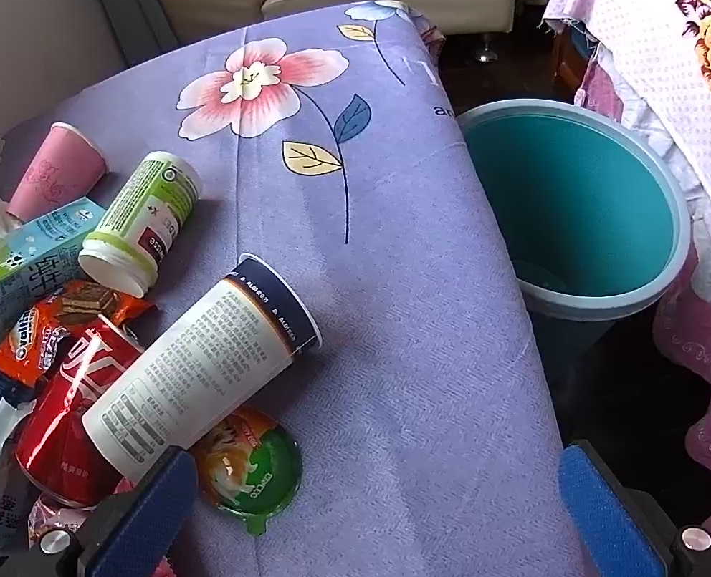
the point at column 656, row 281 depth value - 0.268 m
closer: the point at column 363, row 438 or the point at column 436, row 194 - The point at column 363, row 438
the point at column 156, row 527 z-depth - 0.080 m
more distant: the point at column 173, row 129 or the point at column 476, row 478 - The point at column 173, row 129
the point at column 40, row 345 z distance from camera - 0.201 m
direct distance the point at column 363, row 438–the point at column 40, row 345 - 0.187 m
